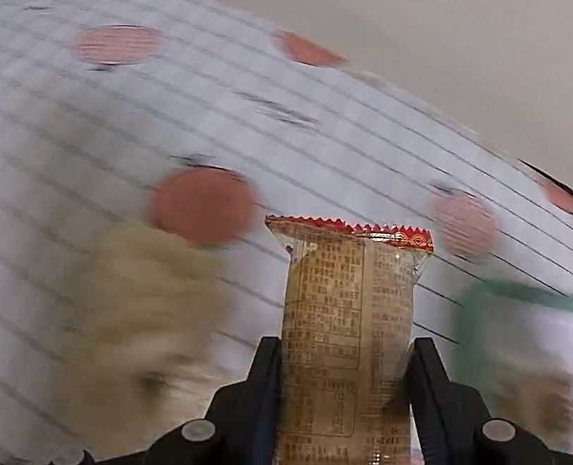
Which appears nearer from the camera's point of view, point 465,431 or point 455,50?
point 465,431

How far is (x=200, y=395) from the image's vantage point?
18.8 cm

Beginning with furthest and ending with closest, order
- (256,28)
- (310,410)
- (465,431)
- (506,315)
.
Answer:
(256,28)
(506,315)
(310,410)
(465,431)

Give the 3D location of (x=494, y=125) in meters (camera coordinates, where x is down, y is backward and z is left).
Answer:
(-0.108, -0.387, -0.205)

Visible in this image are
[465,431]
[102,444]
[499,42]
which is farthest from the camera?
[499,42]

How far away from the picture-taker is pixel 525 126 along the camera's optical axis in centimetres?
37.7

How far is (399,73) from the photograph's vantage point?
0.39 meters

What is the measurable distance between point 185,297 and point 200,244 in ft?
0.12

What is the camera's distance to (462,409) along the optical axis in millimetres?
83

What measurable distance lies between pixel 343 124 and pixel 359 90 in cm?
5.5

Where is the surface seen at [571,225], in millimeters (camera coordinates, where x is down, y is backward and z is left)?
(-8, -367, -284)

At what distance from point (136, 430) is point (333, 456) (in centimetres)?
11.3

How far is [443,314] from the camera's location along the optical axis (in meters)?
0.27

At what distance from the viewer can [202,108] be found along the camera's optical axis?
1.019ft

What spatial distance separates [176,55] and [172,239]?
17.4cm

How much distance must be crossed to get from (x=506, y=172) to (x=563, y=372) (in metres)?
0.20

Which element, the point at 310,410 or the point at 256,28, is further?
the point at 256,28

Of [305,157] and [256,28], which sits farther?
[256,28]

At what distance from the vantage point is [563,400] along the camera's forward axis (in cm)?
25.8

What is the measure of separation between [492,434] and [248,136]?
0.27m

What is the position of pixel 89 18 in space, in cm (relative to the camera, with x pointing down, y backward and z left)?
(-19.3, -33.4, 18.6)

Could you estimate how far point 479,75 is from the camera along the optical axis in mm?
360

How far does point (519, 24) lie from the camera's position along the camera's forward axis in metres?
0.32
